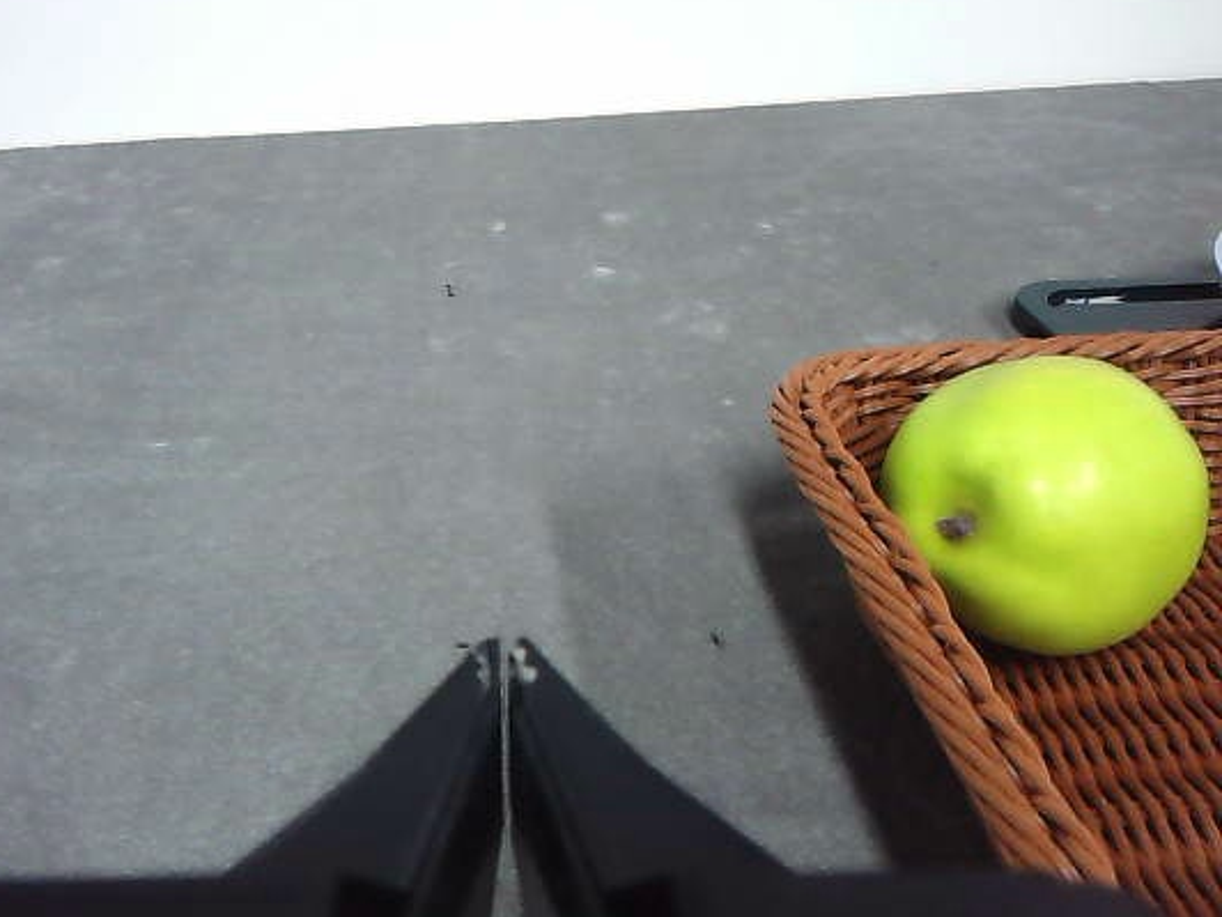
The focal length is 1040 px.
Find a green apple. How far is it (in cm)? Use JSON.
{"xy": [1053, 504], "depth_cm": 23.0}
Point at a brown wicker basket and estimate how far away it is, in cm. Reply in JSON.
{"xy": [890, 552], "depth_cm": 22.7}
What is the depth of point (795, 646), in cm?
29.3
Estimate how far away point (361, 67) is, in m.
0.68
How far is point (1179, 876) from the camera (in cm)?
21.5
